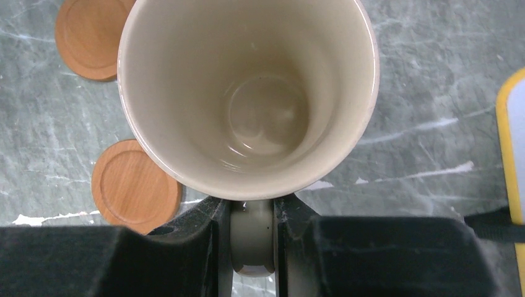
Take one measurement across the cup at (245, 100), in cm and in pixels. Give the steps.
Actual size ≈ 8.9 cm
Edge pixels: (121, 100), (375, 100)
Apparent size = 375 − 121 = 254 px
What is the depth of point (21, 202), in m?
0.276
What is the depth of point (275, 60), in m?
0.162
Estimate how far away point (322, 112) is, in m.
0.148
